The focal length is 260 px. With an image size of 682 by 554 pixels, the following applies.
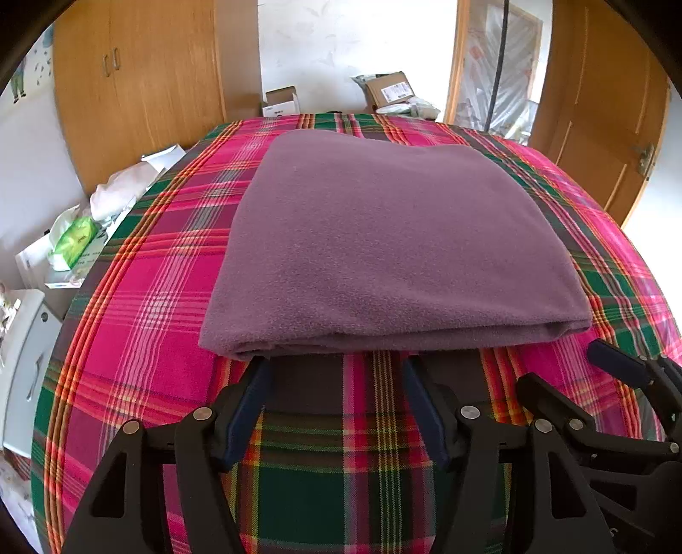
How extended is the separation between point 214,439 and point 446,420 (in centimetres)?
7.3

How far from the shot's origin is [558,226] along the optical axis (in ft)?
0.728

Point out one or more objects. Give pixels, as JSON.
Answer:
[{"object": "purple blanket", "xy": [384, 246]}, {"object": "wooden wardrobe", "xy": [140, 85]}]

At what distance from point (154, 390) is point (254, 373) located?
77 millimetres

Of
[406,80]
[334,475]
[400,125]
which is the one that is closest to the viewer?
[334,475]

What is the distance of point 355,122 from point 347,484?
51.5cm

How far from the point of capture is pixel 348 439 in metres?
0.109

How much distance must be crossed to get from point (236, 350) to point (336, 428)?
5.9cm

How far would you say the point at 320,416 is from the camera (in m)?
0.116

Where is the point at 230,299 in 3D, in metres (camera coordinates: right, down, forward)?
(-0.053, 0.004, 0.121)

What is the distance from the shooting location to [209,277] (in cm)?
16.9

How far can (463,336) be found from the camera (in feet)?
0.385

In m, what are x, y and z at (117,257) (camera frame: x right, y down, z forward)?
(-0.219, -0.034, 0.188)

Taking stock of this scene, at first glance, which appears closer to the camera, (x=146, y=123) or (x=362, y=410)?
(x=362, y=410)

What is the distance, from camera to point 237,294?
12.2 centimetres

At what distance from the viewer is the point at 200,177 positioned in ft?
0.923

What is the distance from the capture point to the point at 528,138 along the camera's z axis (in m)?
1.396

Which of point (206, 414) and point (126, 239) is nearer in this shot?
point (206, 414)
